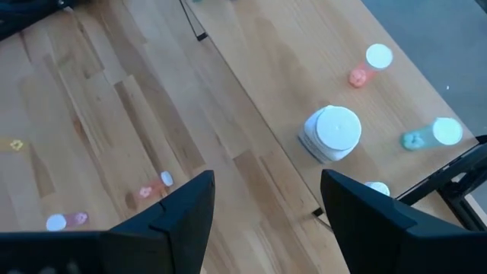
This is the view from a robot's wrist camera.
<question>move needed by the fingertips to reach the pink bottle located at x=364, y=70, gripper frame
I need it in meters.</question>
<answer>Right: 0.117 metres / up: 0.030 metres / forward: 0.185 metres</answer>
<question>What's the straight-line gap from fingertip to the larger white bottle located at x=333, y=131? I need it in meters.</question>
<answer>0.123 metres</answer>
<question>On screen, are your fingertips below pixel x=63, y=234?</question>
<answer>No</answer>
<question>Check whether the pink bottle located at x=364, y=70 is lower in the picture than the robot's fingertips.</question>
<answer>No</answer>
